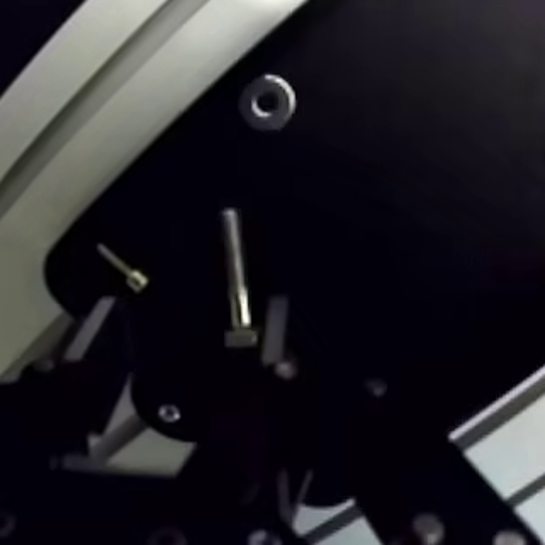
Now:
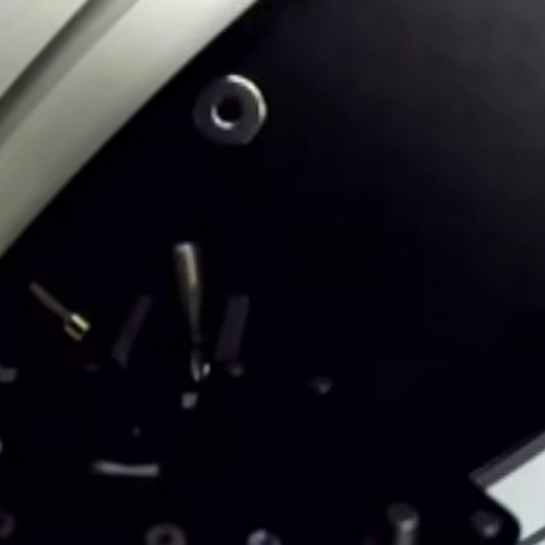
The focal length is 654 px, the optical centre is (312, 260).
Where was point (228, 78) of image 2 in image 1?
[265, 77]
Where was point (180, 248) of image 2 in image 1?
[226, 213]
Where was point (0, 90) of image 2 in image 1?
[80, 85]
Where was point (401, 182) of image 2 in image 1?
[403, 160]
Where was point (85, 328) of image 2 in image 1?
[144, 283]
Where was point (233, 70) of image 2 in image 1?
[269, 70]
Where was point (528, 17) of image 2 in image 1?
[503, 27]
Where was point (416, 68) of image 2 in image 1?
[414, 69]
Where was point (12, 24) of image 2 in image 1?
[91, 32]
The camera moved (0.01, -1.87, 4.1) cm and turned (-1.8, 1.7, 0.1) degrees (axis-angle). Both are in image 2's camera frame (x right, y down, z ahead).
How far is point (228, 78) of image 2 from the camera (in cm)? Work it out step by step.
Match in image 1: (265, 77)
Lens distortion: too large to triangulate
Depth ≈ 15.4 cm
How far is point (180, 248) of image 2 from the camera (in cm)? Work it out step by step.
Match in image 1: (226, 213)
Lens distortion: small
With the camera's turn undone = (226, 213) rotated by (1.8, -1.7, -0.1) degrees = (206, 192)
Shift in y = 192 − 248 = -56 px
Pixels from centre = 192 − 260 = -68 px
Depth = (focal length × move down − pixels from centre × move ahead) ÷ shift = (654 × (-1.87) − (-68) × 4.1) ÷ (-56) = (-1222.98 − (-278.8)) ÷ (-56) = -944.18 ÷ (-56) = 16.9 cm
